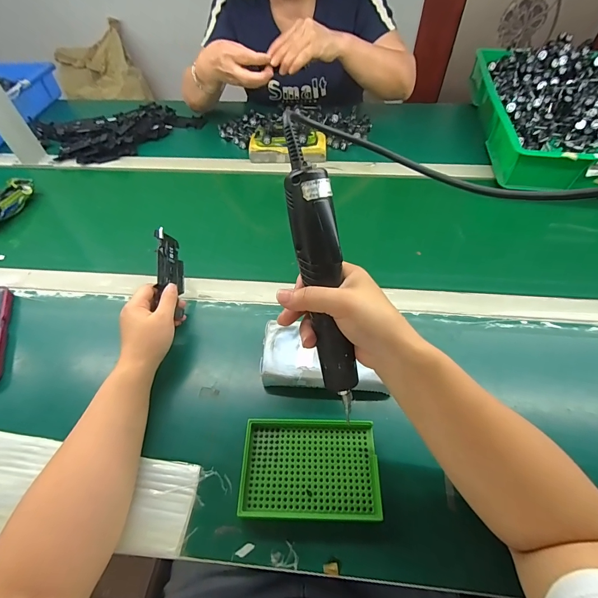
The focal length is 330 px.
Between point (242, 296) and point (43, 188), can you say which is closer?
point (242, 296)

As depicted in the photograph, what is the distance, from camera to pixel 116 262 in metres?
0.776

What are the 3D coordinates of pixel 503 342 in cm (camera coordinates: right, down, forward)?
(26.9, 5.8, 43.1)

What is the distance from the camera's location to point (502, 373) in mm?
409

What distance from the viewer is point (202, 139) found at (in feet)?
2.613

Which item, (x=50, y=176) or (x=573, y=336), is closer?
(x=573, y=336)

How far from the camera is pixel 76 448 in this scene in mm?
314

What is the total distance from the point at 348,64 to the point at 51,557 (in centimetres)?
81.9

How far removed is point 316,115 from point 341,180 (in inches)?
6.47

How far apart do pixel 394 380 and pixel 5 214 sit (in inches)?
29.20

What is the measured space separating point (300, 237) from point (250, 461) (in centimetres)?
24.0

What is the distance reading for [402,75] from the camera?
2.274ft

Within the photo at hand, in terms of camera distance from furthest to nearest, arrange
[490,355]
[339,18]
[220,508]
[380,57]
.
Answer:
1. [339,18]
2. [380,57]
3. [490,355]
4. [220,508]

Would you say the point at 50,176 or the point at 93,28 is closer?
the point at 50,176

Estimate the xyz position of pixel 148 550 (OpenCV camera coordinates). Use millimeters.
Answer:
(-144, 239, 312)

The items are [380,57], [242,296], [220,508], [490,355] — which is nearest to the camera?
[220,508]

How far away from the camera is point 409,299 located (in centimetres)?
47.0

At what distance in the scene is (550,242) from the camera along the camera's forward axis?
647mm

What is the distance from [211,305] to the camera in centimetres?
47.2

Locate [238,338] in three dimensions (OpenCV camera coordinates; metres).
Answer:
(-0.082, 0.054, 0.448)

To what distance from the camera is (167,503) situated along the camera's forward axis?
334 millimetres

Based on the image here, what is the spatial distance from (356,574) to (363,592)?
147mm

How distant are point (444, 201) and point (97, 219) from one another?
79.6 cm
